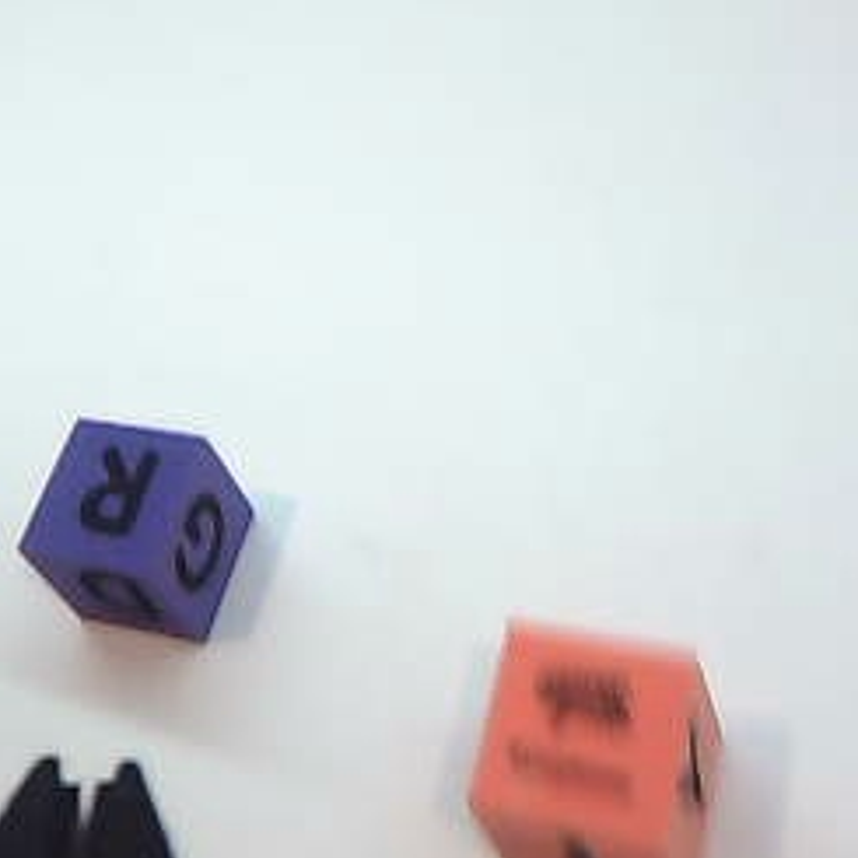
[request] In the frame, is the purple block at pixel (138, 527) to the right or to the left of the orange block at pixel (597, 765)?
[reply] left
[request] Does the purple block at pixel (138, 527) come in narrower than 0.1 m? (Y/N)
[reply] Y
[request] To place the purple block at pixel (138, 527) at the orange block at pixel (597, 765), would a person move it down or up in the picture?
[reply] down
